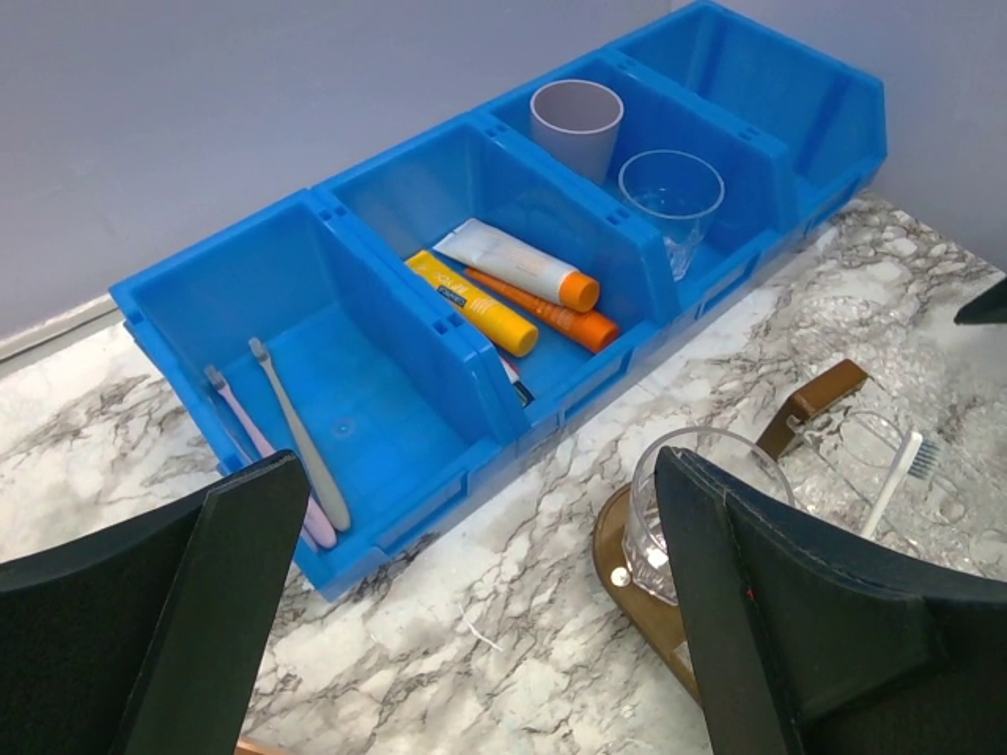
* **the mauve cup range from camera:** 54.8 centimetres
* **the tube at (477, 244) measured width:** 3.3 centimetres
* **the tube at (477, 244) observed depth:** 54.1 centimetres
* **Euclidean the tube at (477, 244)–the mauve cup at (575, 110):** 15.0 centimetres
